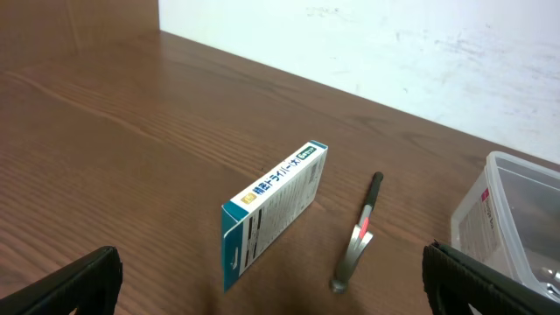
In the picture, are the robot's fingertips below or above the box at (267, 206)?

In the picture, the robot's fingertips are below the box at (267, 206).

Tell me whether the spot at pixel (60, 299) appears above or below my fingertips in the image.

The spot at pixel (60, 299) appears below the fingertips in the image.

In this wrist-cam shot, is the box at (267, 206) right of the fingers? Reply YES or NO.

NO

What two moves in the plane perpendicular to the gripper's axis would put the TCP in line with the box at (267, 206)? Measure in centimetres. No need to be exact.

Move the gripper 1 cm left and 6 cm down.

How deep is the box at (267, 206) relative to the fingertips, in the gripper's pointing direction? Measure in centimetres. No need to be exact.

Estimated 12 cm.

